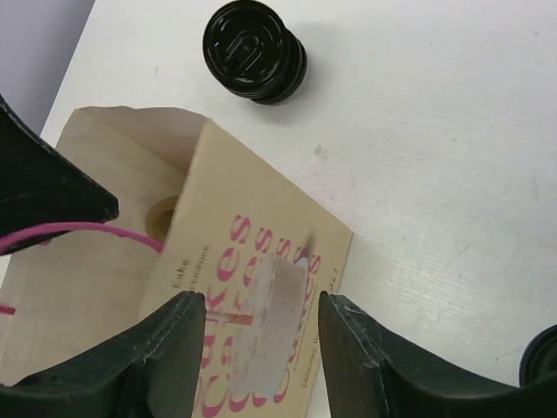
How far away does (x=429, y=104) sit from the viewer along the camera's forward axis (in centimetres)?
47.5

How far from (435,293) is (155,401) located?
38.5 centimetres

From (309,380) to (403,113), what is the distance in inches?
11.67

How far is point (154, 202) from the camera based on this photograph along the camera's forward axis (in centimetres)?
34.7

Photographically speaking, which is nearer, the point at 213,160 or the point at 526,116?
the point at 213,160

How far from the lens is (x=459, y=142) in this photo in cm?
45.3

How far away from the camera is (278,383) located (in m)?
0.368

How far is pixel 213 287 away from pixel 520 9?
1.420 ft

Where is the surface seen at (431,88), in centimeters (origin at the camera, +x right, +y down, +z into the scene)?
(16.3, -12.8, 47.8)

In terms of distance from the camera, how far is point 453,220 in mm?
434

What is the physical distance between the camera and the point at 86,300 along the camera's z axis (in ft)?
1.017

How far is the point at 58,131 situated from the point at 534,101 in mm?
654

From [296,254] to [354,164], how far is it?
0.567 ft

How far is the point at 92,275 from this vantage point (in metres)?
0.311

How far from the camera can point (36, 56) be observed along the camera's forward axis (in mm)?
710

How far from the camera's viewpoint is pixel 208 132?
237 mm

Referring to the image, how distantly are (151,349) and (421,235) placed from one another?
393 millimetres

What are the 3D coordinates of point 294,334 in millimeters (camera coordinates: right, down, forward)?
(13, 109, 377)

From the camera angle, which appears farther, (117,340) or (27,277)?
(27,277)

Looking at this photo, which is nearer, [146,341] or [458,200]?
[146,341]

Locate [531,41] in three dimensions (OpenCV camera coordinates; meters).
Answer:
(0.254, -0.167, 0.452)

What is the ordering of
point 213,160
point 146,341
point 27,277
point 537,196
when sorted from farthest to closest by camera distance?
point 537,196, point 27,277, point 213,160, point 146,341

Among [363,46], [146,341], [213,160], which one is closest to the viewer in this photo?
[146,341]
